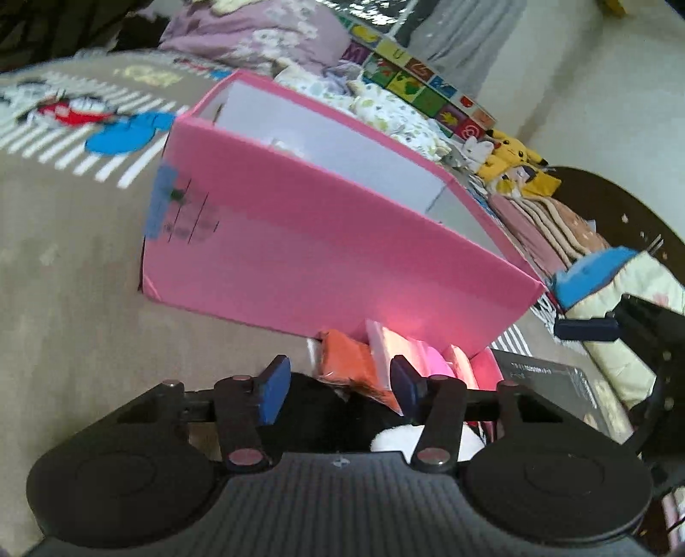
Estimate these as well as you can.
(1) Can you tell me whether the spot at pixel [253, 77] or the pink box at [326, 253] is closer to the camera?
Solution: the pink box at [326, 253]
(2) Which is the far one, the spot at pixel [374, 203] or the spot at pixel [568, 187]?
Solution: the spot at pixel [568, 187]
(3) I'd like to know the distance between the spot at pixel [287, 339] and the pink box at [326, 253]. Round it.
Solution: 7 centimetres
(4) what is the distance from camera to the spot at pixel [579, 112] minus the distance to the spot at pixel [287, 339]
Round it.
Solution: 113 centimetres
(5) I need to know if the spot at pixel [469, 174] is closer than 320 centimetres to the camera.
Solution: yes
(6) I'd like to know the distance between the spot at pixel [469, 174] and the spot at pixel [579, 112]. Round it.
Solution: 93 centimetres
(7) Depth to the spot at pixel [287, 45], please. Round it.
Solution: 86 centimetres
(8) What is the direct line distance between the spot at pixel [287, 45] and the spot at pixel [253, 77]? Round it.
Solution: 87 centimetres
